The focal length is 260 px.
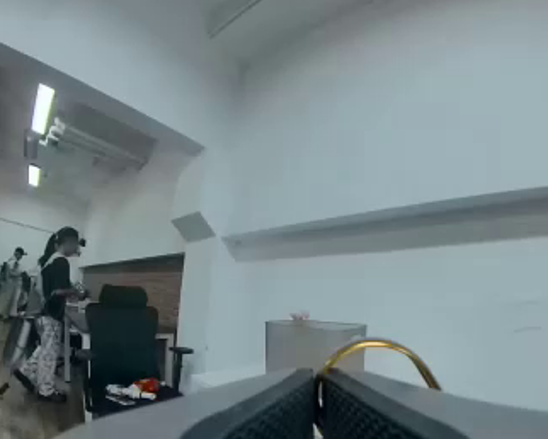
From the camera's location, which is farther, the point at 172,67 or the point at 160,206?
the point at 160,206

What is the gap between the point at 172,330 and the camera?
7.174ft

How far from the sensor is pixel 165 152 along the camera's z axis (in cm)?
319.6

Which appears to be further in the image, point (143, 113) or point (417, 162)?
point (143, 113)

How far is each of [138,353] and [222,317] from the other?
67.6 centimetres

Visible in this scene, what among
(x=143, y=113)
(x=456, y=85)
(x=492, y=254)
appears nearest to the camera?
(x=492, y=254)

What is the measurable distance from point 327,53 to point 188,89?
103.8 centimetres

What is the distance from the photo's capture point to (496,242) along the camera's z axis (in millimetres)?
797

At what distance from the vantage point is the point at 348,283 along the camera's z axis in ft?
3.956

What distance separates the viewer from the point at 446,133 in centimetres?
91.9

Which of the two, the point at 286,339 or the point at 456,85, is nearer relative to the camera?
the point at 286,339

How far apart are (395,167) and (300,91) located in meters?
0.958

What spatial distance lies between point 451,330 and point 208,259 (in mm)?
1485

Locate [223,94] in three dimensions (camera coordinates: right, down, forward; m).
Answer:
(-0.441, -1.057, 2.085)

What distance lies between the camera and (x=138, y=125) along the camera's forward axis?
1.672 meters

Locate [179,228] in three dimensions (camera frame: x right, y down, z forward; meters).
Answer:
(-0.726, 0.066, 1.947)

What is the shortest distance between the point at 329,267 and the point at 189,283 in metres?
1.068

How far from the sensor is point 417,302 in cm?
95.3

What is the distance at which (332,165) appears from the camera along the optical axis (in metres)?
1.280

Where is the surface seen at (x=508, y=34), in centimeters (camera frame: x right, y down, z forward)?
(109.4, -95.0, 79.6)

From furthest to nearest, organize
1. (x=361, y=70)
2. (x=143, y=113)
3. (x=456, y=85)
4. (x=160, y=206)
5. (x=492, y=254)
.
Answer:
(x=160, y=206) → (x=143, y=113) → (x=361, y=70) → (x=456, y=85) → (x=492, y=254)

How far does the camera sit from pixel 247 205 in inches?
64.97

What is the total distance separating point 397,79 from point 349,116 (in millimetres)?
325
